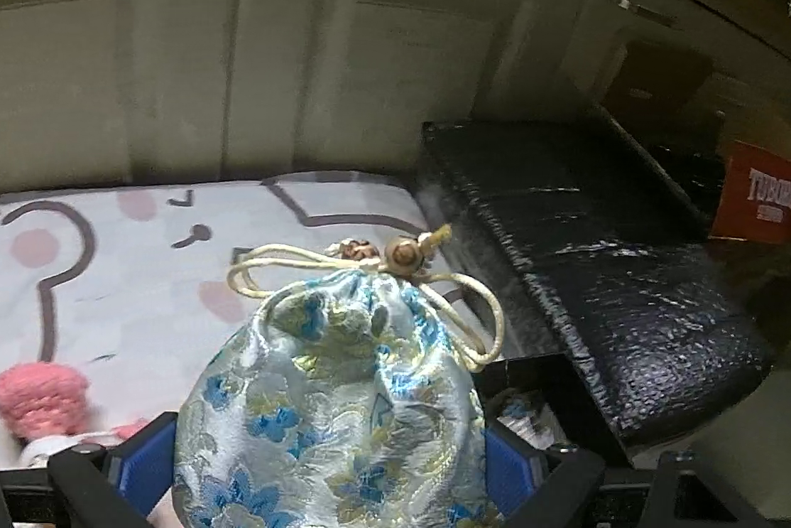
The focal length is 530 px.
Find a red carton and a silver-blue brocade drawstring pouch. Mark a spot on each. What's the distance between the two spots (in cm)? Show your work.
Red carton: pixel (765, 199), depth ≈ 45.2 cm
Silver-blue brocade drawstring pouch: pixel (328, 419), depth ≈ 13.1 cm
Difference across the image ≈ 53.0 cm
Depth difference = 45.2 - 13.1 = 32.1 cm
Straight-line distance = √(difference across the image² + depth difference²) = √(53.0² + 32.1²) = 62.0 cm
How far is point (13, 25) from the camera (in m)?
0.33
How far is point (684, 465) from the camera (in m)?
0.08
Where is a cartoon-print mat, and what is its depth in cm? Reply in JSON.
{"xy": [44, 277], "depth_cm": 38.7}
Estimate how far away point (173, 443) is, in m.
0.13
